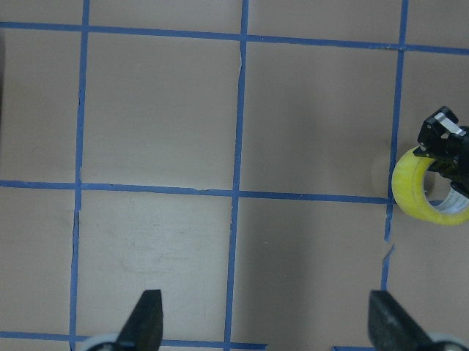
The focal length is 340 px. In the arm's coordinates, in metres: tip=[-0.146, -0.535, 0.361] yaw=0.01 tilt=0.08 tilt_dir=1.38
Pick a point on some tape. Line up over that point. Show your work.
Tape: pixel (451, 212)
Where the gripper would land: (241, 207)
Offset right in the image ≈ 0.280 m
Offset up in the image ≈ -0.002 m
Image right, in the arm's axes = (cos(yaw), sin(yaw)) = (cos(0.01), sin(0.01)) = (1.000, 0.010)
Image up, in the arm's axes = (-sin(yaw), cos(yaw)) = (-0.010, 1.000)
Move = offset right × image right + offset up × image up = 0.280 × (1.000, 0.010) + (-0.002) × (-0.010, 1.000) = (0.280, 0.001) m
Target = tip + move = (-0.146, -0.535) + (0.280, 0.001) = (0.134, -0.534) m
Length of the move = √(0.280² + 0.001²) = 0.280 m
Lined up to begin with (within 0.02 m)? 0.280 ≥ 0.02, so no
